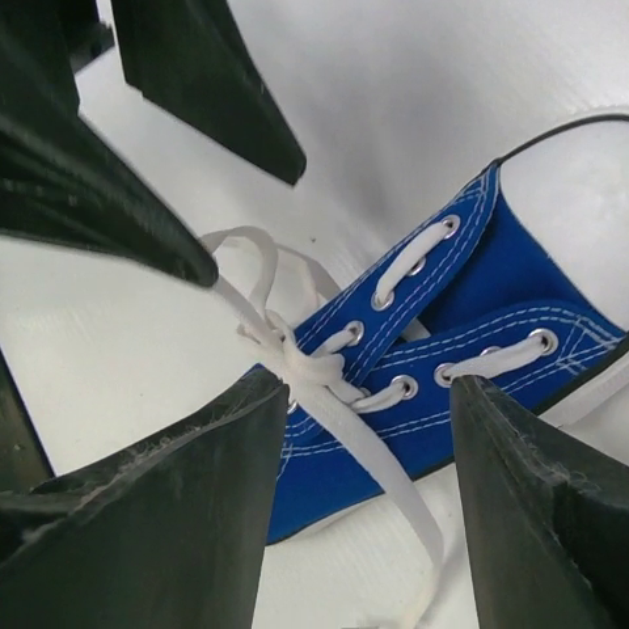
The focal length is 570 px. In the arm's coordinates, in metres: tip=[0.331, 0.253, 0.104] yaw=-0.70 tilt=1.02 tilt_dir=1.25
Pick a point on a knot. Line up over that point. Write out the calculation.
Knot: at (286, 351)
Going straight down, the gripper lands at: (442, 371)
Gap right in the picture ≈ -0.050 m
Gap up in the picture ≈ 0.007 m
Picture right, in the arm's axes = (cos(yaw), sin(yaw)) = (cos(-0.70), sin(-0.70)) = (0.765, -0.644)
Picture up, in the arm's axes = (-sin(yaw), cos(yaw)) = (0.644, 0.765)
Move = gap right · picture right + gap up · picture up = -0.050 · (0.765, -0.644) + 0.007 · (0.644, 0.765) = (-0.034, 0.038) m
Goal = tip + move = (0.331, 0.253) + (-0.034, 0.038) = (0.297, 0.291) m
Distance to move = √((-0.034)² + 0.038²) = 0.051 m
Lined up before moving (within 0.02 m)? 0.051 ≥ 0.02, so no
